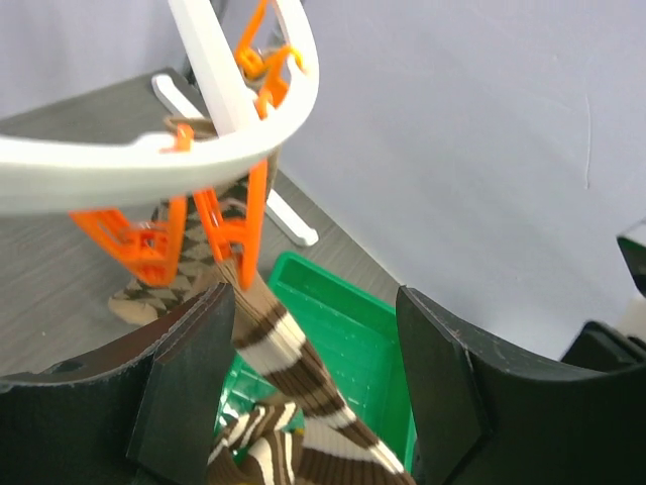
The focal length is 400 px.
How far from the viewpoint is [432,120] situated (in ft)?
1.841

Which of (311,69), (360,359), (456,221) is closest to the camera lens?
(311,69)

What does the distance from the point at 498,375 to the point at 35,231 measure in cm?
54.1

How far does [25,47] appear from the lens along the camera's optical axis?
0.469 meters

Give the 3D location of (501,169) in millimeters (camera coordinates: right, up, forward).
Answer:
(248, 105, 551)

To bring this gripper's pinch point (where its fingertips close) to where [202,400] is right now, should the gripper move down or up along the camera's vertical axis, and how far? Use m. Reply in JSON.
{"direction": "down", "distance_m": 0.025}

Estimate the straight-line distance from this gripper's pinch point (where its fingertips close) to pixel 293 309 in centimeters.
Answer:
42.7

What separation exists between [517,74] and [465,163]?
0.133m

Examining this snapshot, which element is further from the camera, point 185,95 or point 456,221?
point 185,95

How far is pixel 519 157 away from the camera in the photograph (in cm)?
53.0

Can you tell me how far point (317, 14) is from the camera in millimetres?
561

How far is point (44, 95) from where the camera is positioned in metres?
0.536

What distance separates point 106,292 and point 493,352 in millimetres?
482

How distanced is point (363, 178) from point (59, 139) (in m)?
0.449

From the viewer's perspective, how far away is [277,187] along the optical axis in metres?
0.672

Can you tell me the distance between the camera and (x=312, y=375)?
17.0 centimetres

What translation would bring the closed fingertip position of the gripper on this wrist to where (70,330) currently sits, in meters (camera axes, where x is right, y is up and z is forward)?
(-0.273, -0.076, 0.278)

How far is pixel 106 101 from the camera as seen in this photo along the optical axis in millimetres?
599

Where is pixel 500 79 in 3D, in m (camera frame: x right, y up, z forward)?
(0.220, 0.207, 0.491)

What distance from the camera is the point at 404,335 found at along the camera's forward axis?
134 millimetres

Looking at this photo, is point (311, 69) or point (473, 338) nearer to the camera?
point (473, 338)

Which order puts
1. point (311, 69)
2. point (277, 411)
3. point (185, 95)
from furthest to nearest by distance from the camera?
point (185, 95) > point (277, 411) > point (311, 69)

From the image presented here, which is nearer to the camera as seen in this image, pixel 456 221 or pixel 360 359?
pixel 360 359

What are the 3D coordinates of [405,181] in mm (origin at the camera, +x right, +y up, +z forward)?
(130, 101, 634)

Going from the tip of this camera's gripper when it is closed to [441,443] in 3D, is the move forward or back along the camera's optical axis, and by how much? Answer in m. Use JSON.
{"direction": "back", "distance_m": 0.055}

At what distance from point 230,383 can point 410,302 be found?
35.2 centimetres

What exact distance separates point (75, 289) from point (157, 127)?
29.1 cm
